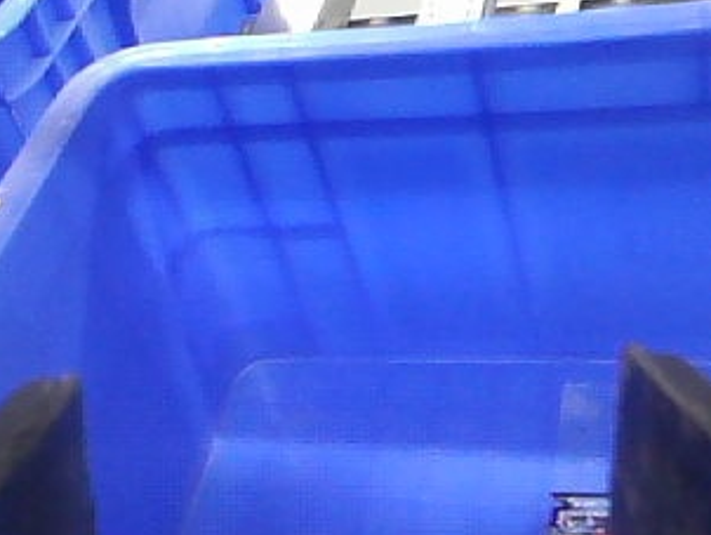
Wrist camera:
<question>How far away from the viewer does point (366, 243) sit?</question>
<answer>44.2 cm</answer>
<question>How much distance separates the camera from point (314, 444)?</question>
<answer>47.1 cm</answer>
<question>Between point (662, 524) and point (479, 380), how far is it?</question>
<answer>37.1 cm</answer>
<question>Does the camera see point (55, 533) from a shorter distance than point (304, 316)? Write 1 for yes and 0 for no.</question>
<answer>1</answer>
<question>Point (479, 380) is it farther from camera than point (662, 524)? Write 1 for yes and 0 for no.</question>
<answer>1</answer>
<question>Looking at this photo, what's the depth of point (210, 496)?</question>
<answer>46.5 cm</answer>
